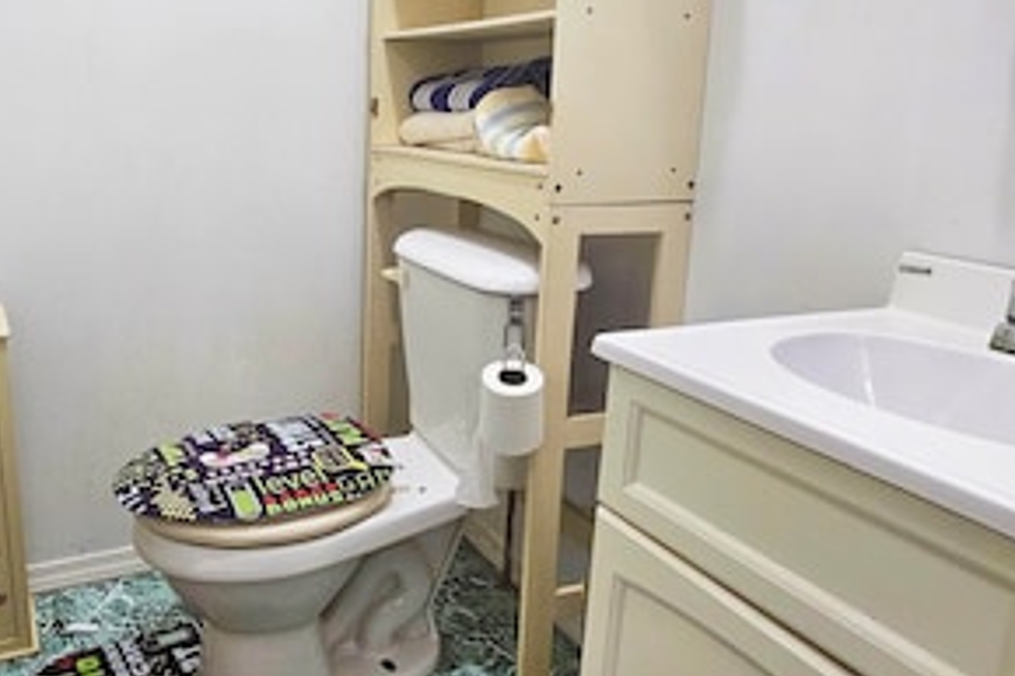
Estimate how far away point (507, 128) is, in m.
1.523
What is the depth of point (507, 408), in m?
1.350
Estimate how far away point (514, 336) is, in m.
1.426
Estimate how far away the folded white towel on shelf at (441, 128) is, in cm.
176.6
